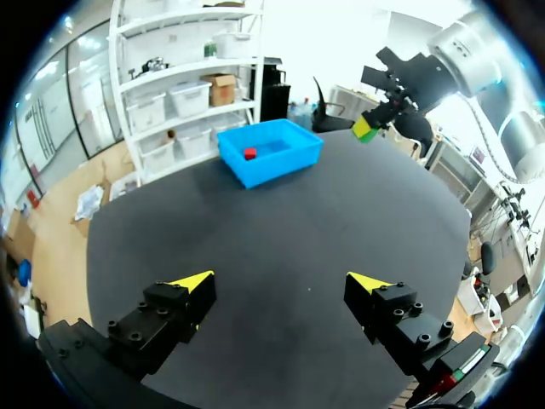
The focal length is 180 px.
nearer item, the point at column 359, row 180 vs the point at column 183, row 251: the point at column 183, row 251
the point at column 306, row 250 observed depth: 30 centimetres
the point at column 321, row 167 distance from viewpoint: 48 centimetres
the point at column 273, row 127 vs the point at column 407, row 213 farther: the point at column 273, row 127
line length the point at column 306, row 250 to the point at column 273, row 127: 38 centimetres
the point at column 274, row 196 depth (from camera): 38 centimetres
the point at column 407, row 213–the point at column 359, row 180 distance: 17 centimetres
